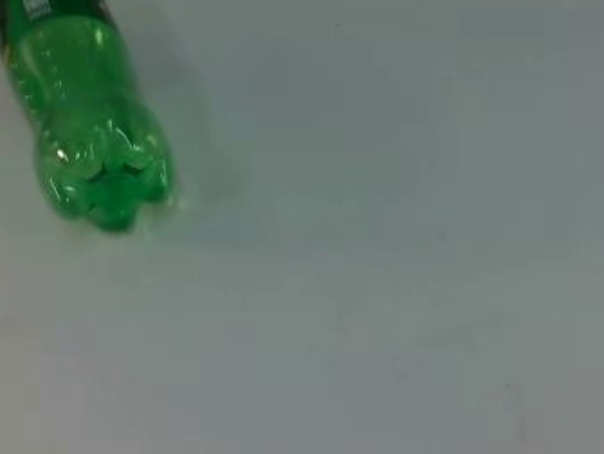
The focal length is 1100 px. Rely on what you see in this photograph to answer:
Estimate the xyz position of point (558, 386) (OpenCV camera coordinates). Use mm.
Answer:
(108, 68, 462)

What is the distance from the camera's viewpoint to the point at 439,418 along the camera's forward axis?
0.454m

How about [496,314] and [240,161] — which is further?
[240,161]

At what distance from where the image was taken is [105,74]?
0.531m

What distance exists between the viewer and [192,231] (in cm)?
52.9

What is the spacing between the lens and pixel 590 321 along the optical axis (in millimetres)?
484

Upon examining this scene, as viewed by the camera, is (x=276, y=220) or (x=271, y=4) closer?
(x=276, y=220)

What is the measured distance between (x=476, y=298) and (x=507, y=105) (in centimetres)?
13.1

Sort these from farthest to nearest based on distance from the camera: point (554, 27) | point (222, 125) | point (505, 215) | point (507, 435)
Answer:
point (554, 27) → point (222, 125) → point (505, 215) → point (507, 435)

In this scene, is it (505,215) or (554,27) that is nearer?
(505,215)

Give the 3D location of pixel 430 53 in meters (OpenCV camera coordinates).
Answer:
(0.071, -0.096, 0.610)

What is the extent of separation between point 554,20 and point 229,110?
192 mm

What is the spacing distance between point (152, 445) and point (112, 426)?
0.066 feet

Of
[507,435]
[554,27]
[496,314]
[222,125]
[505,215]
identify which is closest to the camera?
[507,435]

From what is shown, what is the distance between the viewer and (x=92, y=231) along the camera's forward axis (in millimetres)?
532

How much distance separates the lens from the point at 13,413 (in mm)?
465

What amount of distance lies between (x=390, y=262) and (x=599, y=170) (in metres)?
0.120

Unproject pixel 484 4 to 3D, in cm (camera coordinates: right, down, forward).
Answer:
(10.4, -12.8, 63.7)

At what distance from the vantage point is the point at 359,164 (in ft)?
1.822

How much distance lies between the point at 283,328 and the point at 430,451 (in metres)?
0.088

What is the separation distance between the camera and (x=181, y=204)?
541 mm

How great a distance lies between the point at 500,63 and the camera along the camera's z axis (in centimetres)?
60.2

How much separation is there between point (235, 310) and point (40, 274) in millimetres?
95
